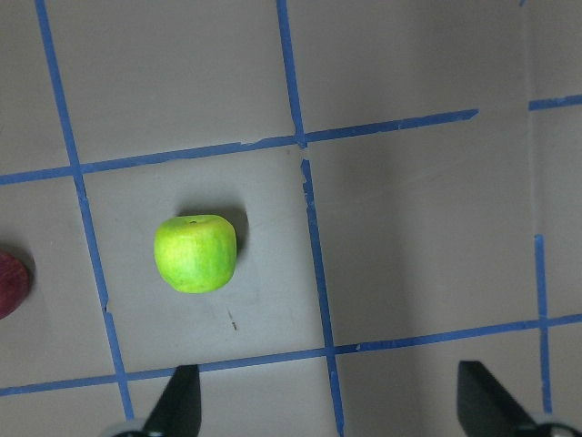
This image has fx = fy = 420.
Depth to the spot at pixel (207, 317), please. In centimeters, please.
~47.1 cm.
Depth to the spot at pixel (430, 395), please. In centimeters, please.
~48.6 cm.
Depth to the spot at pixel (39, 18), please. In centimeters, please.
~41.5 cm.
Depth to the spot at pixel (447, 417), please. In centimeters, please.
~49.1 cm.
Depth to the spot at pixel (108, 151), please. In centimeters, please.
~43.9 cm.
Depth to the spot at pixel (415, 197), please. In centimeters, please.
~44.8 cm.
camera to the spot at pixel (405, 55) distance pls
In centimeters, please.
~42.4 cm.
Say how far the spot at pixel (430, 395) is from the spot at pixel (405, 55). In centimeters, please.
~37.5 cm.
